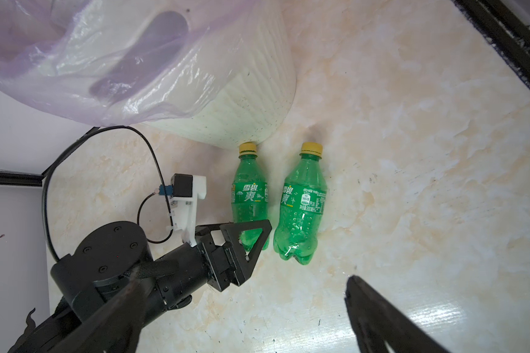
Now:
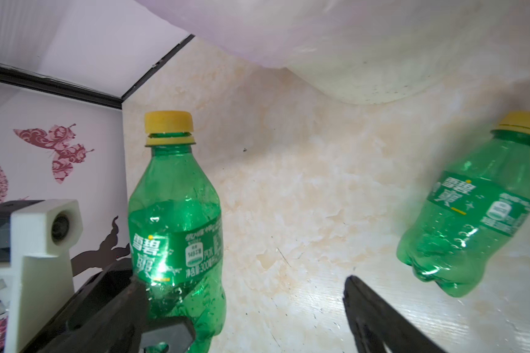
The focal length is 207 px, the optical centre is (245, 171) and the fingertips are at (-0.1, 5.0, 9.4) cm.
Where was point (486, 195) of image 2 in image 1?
[298, 192]
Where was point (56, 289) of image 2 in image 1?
out of view
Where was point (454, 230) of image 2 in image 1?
[292, 218]
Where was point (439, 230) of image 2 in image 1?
[291, 222]
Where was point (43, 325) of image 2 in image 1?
out of view
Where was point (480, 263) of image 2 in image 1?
[311, 236]
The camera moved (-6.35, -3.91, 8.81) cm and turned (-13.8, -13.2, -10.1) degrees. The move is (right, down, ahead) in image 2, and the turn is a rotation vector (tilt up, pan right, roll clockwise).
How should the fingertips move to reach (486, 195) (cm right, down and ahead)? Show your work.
Same point in image 1: (298, 192)
Lens distortion: small
Without the rotation = (298, 192) rotated by (13.8, 13.2, 10.1) degrees = (352, 156)
Disparity in x = 352 - 486 = -134 px
Pixels from centre = 352 - 245 = 107 px
Depth = (focal length * move right - pixels from centre * move ahead) / disparity = (207 * (-6.35) - 107 * 8.81) / (-134) = (-1314.45 - 942.67) / (-134) = -2257.12 / (-134) = 16.8 cm
Right of the camera = (x - centre x) * depth / focal length = (486 - 245) * 16.8 / 207 = 19.6 cm
Down from the camera = (y - centre y) * depth / focal length = (195 - 171) * 16.8 / 207 = 1.9 cm
Offset = (right, down, depth) - fingertips = (19.6, 1.9, 16.8) - (-0.1, 5.0, 9.4) = (19.7, -3.1, 7.4) cm
Would closing now pinch that exact spot? no
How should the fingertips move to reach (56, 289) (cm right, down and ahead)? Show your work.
Same point in image 1: out of view, so can't triangulate
Depth by eye ≈ 14.8 cm
Right of the camera ≈ -13.5 cm
Down from the camera ≈ 8.0 cm
Offset = (right, down, depth) - fingertips = (-13.5, 8.0, 14.8) - (-0.1, 5.0, 9.4) = (-13.4, 3.0, 5.4) cm
Would closing now pinch that exact spot? no
